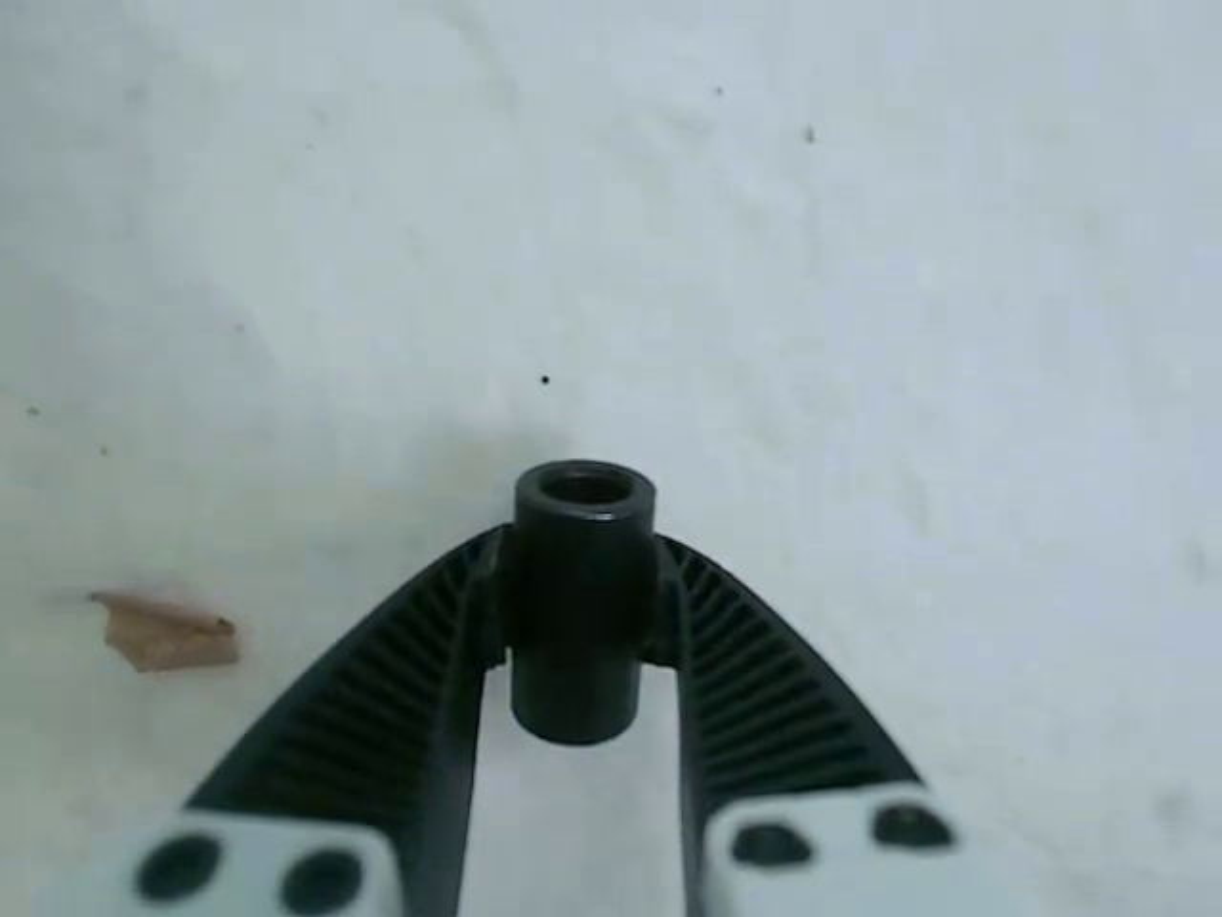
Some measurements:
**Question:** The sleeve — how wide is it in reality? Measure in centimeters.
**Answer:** approx. 2.3 centimetres

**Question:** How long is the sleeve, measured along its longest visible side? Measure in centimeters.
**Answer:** approx. 4.1 centimetres

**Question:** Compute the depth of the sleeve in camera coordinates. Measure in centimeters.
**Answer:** approx. 11.6 centimetres

